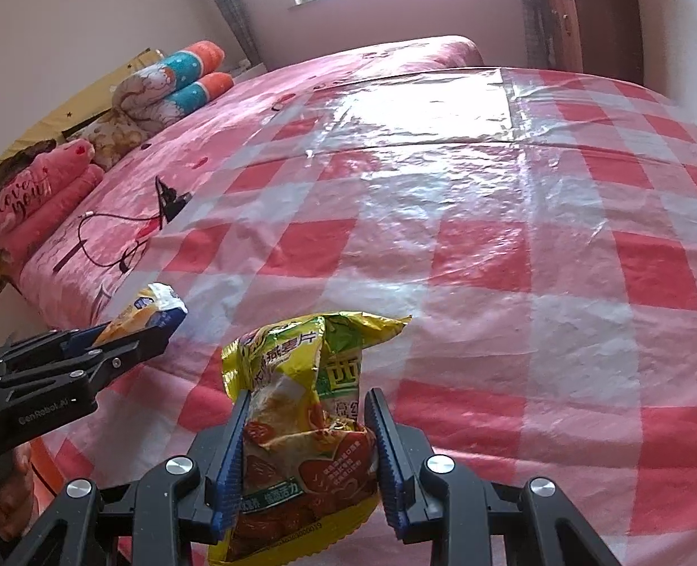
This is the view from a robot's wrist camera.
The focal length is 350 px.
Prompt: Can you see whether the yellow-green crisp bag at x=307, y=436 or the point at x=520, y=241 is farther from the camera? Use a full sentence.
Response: Between the yellow-green crisp bag at x=307, y=436 and the point at x=520, y=241, the one lying at greater depth is the point at x=520, y=241.

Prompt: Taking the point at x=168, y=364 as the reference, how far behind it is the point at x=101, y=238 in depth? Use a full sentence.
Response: The difference in camera distance, the point at x=101, y=238 minus the point at x=168, y=364, is 55.2 centimetres.

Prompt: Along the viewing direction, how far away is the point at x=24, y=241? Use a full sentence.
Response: Relative to the camera, the point at x=24, y=241 sits at a depth of 103.7 centimetres.

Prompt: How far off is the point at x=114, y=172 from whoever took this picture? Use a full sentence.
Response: The distance from the camera to the point at x=114, y=172 is 135.9 centimetres.

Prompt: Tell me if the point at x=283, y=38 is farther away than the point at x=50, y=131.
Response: Yes.

